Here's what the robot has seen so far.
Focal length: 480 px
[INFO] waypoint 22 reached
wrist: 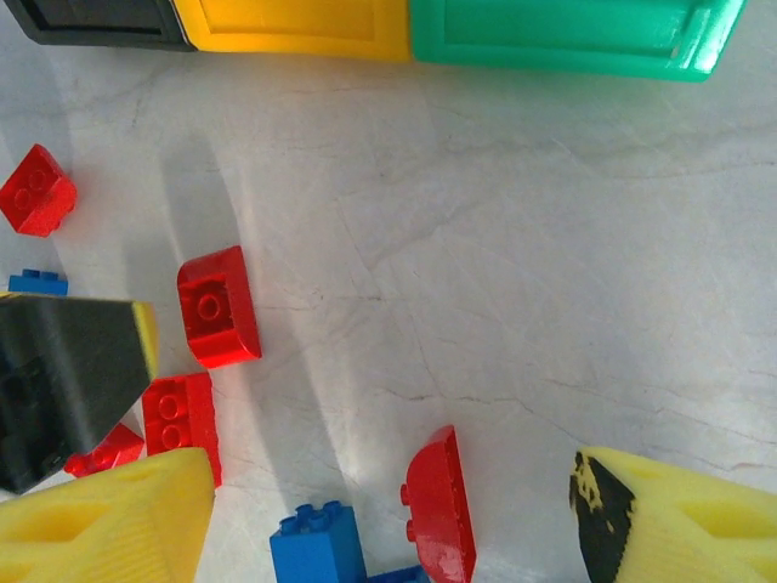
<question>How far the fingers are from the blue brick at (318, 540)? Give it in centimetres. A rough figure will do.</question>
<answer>15</answer>
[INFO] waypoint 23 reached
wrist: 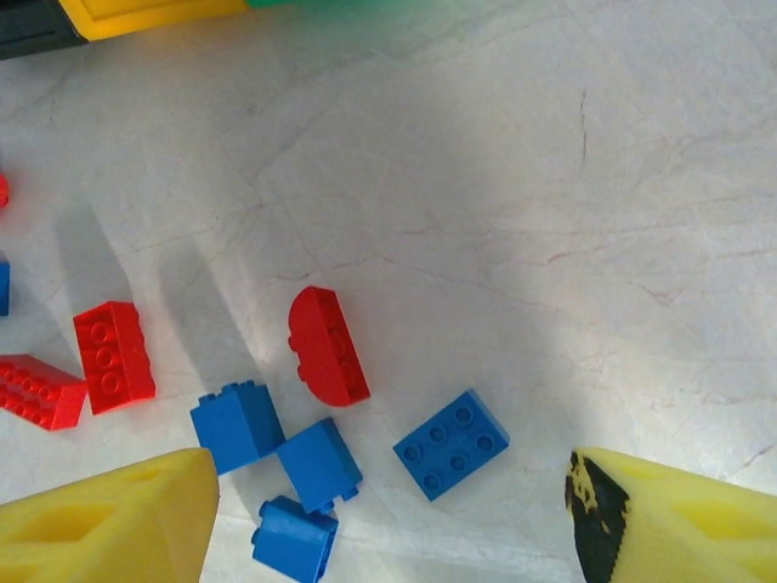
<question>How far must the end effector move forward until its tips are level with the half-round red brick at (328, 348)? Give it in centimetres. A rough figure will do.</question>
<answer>13</answer>
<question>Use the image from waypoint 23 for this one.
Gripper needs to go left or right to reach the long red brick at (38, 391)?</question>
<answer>left</answer>
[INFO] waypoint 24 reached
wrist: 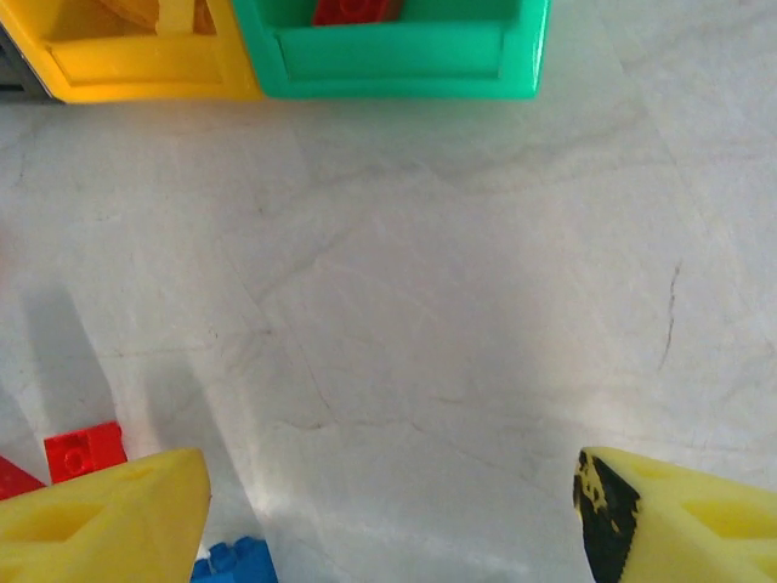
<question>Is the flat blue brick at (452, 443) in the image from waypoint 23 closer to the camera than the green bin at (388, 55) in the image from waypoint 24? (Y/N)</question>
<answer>N</answer>
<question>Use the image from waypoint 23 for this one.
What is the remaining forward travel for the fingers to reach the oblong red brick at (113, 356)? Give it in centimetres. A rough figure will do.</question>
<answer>17</answer>
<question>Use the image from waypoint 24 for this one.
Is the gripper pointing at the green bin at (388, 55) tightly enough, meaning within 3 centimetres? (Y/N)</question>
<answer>N</answer>
